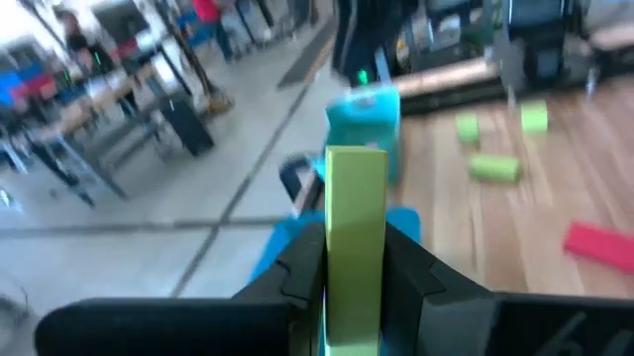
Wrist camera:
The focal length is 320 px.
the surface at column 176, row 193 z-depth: 282 centimetres.
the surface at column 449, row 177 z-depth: 47 centimetres.
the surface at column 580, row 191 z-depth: 37 centimetres.
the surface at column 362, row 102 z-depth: 62 centimetres.
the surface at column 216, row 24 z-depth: 465 centimetres.
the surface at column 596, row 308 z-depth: 4 centimetres.
